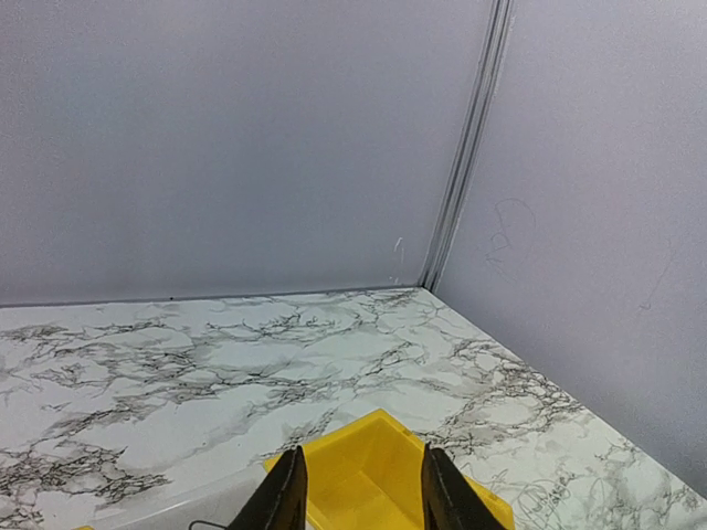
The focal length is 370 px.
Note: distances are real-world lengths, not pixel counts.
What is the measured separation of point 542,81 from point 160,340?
0.76 m

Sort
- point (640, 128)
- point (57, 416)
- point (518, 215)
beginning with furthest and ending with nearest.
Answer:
point (518, 215) > point (640, 128) > point (57, 416)

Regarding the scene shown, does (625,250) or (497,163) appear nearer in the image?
(625,250)

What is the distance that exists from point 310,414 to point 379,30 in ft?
1.92

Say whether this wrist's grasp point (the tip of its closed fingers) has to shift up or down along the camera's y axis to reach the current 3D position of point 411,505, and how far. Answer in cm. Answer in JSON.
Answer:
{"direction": "down", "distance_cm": 14.9}

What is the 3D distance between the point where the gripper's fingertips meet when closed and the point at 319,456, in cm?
18.4

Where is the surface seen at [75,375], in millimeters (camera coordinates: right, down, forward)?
(-320, 116, 324)

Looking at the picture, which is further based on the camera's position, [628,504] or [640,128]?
[640,128]

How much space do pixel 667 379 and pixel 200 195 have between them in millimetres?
764

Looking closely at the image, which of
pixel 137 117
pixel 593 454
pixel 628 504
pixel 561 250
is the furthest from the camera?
pixel 561 250

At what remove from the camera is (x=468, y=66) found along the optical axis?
656 mm

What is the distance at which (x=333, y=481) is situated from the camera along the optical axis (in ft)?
0.95

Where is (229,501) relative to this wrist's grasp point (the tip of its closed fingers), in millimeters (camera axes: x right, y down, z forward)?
(-86, 95, 106)

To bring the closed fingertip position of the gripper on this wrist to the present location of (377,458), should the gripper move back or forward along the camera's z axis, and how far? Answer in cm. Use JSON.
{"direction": "forward", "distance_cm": 20.9}

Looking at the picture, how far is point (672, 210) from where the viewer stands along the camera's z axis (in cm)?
41.5

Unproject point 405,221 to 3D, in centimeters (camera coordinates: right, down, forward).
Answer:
(9.2, -10.3, 74.4)

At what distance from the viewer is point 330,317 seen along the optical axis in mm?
594

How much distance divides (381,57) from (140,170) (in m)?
0.42

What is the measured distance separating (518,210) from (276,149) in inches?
17.69

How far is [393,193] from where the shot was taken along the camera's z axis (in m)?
0.70

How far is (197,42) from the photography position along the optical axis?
0.41m

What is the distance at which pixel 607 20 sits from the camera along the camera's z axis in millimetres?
447

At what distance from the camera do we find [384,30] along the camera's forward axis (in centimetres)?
54.0

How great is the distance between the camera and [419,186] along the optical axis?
724 mm

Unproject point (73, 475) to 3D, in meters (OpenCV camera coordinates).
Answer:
(-0.247, 0.175, 0.222)

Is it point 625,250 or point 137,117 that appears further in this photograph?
point 625,250

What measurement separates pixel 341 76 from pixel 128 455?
1.918ft
